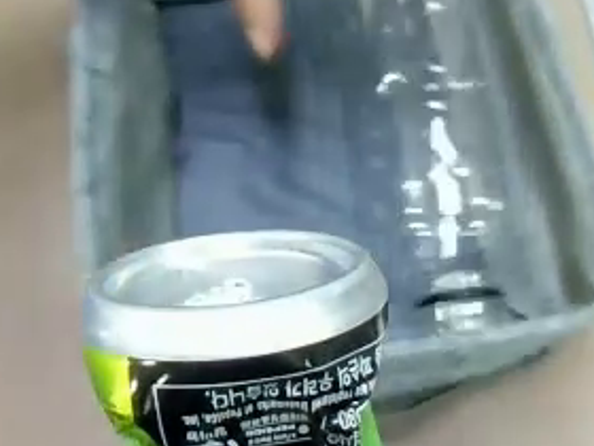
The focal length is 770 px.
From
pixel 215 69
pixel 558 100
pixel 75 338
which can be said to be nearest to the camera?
pixel 558 100

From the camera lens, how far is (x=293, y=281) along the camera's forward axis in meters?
0.122

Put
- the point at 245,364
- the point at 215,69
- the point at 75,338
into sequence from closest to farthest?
the point at 245,364 → the point at 75,338 → the point at 215,69

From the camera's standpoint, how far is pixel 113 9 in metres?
0.352

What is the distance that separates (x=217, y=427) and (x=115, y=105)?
250 mm

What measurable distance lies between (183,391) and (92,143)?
21.6cm

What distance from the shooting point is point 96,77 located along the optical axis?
0.322 metres

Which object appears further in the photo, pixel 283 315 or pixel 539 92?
pixel 539 92

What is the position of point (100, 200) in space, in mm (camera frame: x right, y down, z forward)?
(-78, -9, 300)

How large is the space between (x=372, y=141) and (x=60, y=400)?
0.217 metres

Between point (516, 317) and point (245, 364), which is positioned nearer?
point (245, 364)

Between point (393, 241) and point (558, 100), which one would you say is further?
point (393, 241)

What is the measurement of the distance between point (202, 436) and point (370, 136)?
32.3cm

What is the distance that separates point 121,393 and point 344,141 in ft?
1.051

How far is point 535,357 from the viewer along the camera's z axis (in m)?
0.374

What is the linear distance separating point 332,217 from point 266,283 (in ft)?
0.916

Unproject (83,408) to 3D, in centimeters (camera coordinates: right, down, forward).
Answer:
(-10.9, 9.6, 37.9)

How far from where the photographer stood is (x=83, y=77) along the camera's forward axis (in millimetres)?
313

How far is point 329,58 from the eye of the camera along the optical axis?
1.436 ft

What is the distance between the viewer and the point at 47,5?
473 millimetres

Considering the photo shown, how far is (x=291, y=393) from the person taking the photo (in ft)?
0.361

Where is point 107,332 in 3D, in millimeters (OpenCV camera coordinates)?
(-28, 16, 110)

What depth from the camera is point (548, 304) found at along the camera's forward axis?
37.1 centimetres
